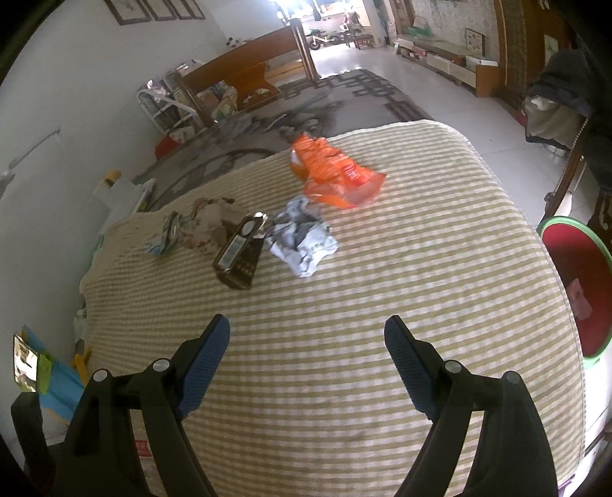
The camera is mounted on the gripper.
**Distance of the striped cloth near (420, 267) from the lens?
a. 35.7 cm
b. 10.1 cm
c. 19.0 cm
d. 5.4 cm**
c

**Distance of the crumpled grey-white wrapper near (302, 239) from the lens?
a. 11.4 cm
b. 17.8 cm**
b

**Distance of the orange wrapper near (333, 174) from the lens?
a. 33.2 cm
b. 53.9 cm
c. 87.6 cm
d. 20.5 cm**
d

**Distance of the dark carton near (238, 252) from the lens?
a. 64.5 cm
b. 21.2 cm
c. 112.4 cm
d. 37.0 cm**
b

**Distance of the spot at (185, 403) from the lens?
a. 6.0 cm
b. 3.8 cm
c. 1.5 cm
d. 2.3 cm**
a

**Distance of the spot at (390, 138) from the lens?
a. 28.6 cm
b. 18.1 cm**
a

